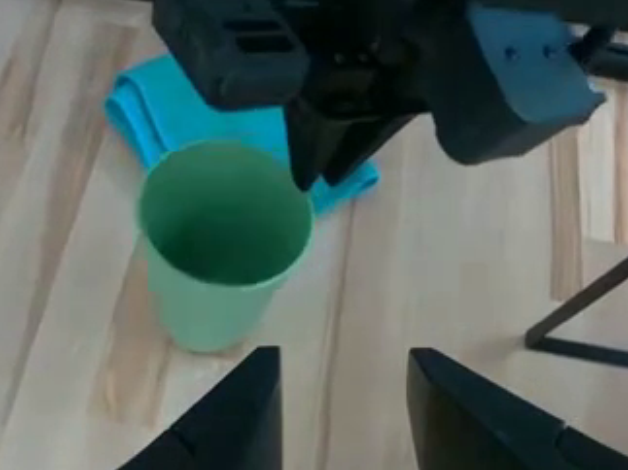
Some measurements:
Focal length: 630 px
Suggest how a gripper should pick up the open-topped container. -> Grip gently by the rim.
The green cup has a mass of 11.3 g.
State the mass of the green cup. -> 11.3 g
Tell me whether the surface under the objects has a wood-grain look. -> Yes, the surface has a wood-grain look.
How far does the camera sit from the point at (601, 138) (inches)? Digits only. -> 19.5
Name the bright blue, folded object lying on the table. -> It looks like a folded cloth.
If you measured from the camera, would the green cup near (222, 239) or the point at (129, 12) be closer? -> green cup near (222, 239)
